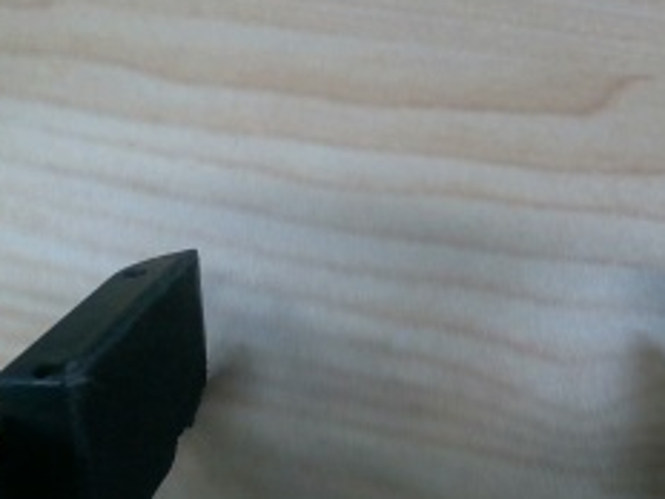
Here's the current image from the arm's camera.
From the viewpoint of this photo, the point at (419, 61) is 5 inches away.
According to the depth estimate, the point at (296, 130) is 5 inches from the camera.
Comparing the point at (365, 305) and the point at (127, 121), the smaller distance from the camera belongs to the point at (365, 305).
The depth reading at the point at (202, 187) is 5 inches.
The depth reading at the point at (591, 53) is 5 inches.
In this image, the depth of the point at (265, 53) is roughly 6 inches.
